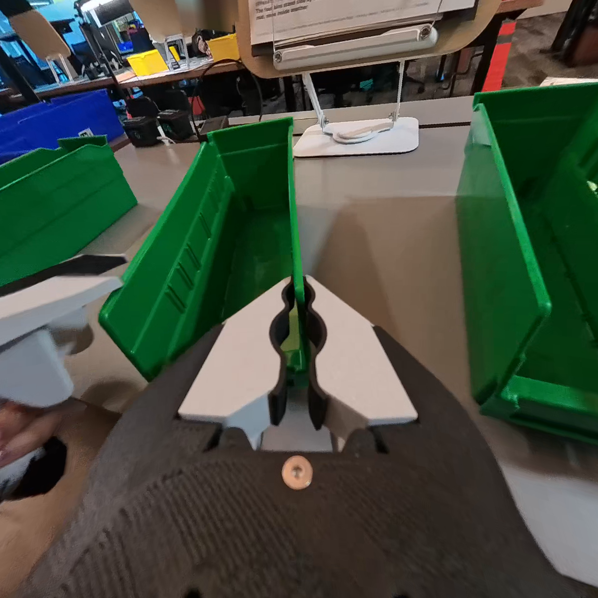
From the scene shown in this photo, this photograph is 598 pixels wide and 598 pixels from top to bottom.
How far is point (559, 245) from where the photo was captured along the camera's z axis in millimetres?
236

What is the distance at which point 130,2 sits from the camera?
57.39 inches

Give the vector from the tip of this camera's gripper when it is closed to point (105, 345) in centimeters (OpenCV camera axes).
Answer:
(-19.0, 6.0, 9.3)

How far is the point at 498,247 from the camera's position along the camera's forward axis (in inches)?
5.69

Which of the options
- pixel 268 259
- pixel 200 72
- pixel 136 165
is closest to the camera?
pixel 268 259

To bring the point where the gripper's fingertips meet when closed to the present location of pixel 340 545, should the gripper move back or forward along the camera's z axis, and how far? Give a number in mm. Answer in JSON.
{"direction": "back", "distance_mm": 112}

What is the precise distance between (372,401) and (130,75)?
9.081ft

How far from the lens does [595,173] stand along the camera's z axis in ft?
0.69

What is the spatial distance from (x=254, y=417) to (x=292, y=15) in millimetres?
492

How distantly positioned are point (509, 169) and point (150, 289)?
37.9 centimetres

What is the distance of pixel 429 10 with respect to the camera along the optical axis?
11.61 inches

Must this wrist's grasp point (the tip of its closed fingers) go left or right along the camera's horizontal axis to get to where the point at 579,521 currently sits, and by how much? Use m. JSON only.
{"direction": "right", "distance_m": 0.140}

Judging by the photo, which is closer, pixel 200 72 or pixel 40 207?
pixel 40 207

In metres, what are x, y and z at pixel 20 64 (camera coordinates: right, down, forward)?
(-3.877, -3.270, 3.496)

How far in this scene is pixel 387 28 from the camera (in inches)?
12.41

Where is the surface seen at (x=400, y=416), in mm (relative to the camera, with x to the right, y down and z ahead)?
(26, 30, 64)

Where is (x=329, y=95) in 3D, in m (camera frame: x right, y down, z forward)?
(0.293, -1.961, 2.418)

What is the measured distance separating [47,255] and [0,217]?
6.1cm

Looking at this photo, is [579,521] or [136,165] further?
[136,165]

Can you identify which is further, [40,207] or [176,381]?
[40,207]

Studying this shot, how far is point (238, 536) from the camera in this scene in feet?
0.14

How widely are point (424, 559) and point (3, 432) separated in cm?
20.7

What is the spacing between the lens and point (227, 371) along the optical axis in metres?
0.08

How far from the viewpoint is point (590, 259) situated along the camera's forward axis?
7.75 inches

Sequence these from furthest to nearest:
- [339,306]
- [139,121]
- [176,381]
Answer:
[139,121]
[339,306]
[176,381]

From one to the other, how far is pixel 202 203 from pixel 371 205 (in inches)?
8.36

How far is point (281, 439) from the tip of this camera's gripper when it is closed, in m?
0.11
